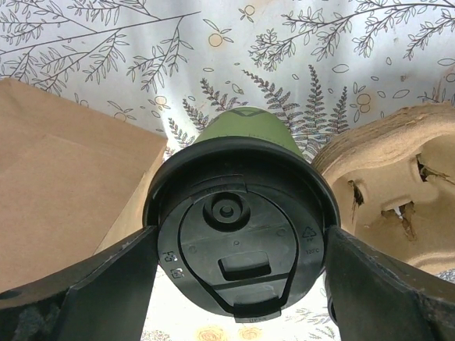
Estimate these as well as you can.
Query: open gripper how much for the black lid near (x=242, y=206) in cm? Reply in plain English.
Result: The true width of the black lid near (x=242, y=206) is 8 cm.
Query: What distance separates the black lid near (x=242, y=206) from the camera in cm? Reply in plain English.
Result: From the viewpoint of this photo, the black lid near (x=242, y=206) is 13 cm away.
